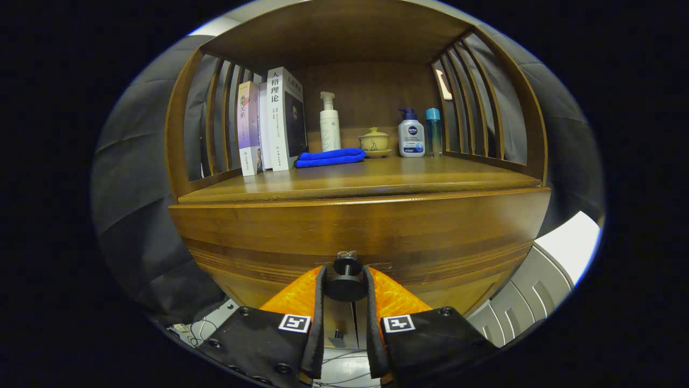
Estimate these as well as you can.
Prompt: Find the small lidded ceramic cup. Give the pixel, then the depth in inches. If it isn't there, say 'unknown'.
Response: <374, 140>, 15 inches

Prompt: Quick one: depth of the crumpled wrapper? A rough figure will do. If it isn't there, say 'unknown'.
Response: unknown

Prompt: Estimate the extra distance from the camera to the white-and-blue bottle located at <411, 134> compared with the surface at <317, 251>. A rough figure will do. If it isn't there, say 'unknown'.
Response: around 8 inches

Prompt: Do you have the teal bottle in sight?
Response: yes

